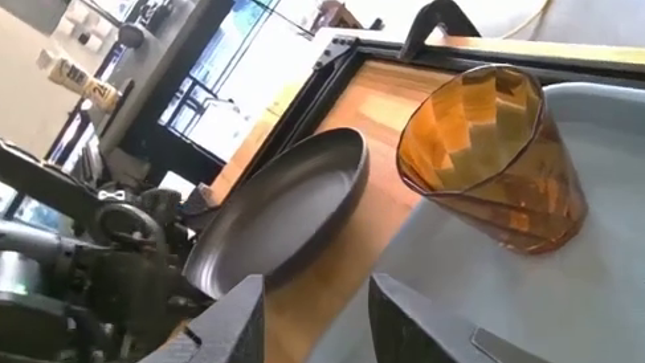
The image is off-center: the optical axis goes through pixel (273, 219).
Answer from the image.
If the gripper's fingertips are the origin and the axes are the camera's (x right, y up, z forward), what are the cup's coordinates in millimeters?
[131, 62, 192]
